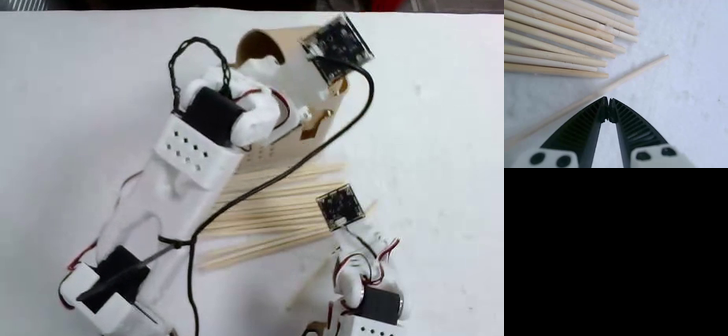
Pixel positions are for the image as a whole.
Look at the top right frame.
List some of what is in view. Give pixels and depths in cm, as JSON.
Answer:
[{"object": "lone chopstick", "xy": [640, 70], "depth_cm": 19.0}]

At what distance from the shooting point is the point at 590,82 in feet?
0.560

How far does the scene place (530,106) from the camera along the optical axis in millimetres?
150

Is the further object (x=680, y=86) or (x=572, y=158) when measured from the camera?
(x=680, y=86)

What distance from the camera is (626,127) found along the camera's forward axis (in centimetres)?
10.1

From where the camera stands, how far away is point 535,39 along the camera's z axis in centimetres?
14.9

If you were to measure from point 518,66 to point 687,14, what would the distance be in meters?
0.211

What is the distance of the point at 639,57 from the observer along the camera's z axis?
0.191m

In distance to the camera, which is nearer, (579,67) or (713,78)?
(579,67)

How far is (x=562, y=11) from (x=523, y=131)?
0.392 ft

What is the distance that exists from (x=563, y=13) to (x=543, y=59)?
0.165ft

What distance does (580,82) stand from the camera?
0.548 ft

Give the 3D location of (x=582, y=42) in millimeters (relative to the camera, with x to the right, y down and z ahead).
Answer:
(-33, -41, 169)

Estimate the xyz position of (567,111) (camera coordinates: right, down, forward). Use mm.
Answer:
(-47, 31, 161)

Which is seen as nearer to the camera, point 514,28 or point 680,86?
point 514,28

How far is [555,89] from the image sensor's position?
158 millimetres

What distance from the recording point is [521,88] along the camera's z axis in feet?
0.486

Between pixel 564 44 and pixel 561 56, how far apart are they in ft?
0.045
